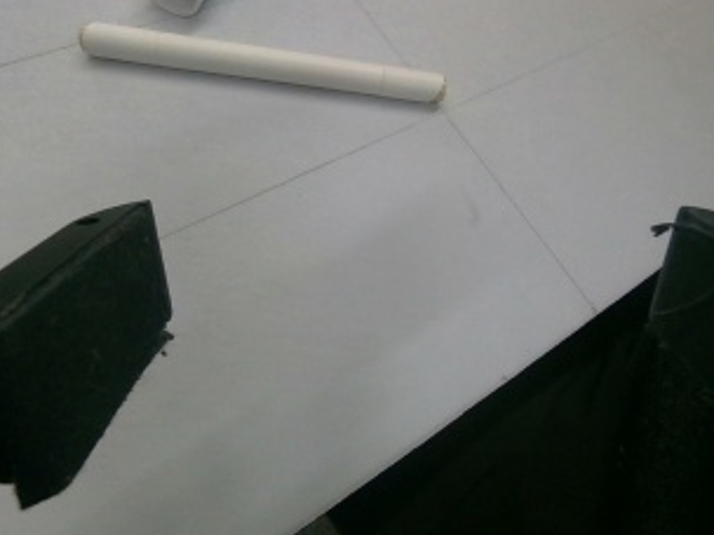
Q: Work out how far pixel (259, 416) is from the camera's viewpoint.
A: ~16.4 cm
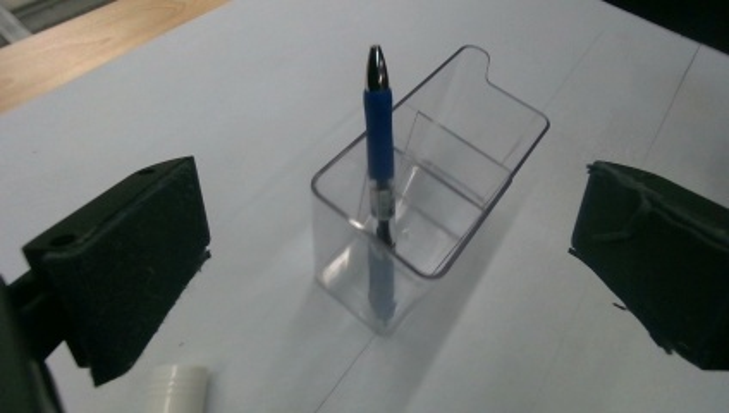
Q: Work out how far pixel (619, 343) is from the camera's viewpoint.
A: ~23.0 cm
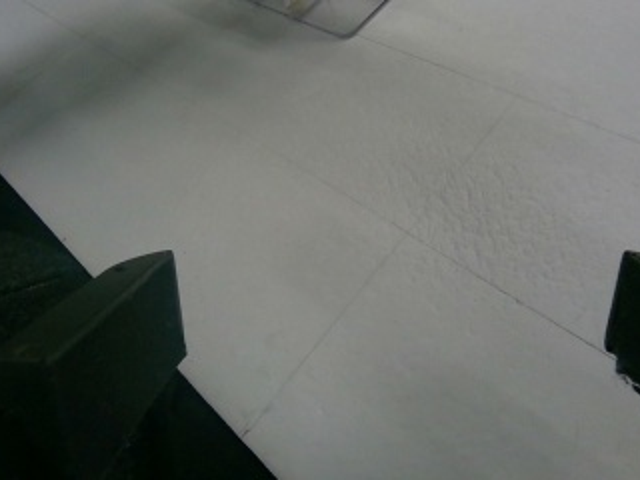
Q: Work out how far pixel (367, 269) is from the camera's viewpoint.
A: ~19.1 cm
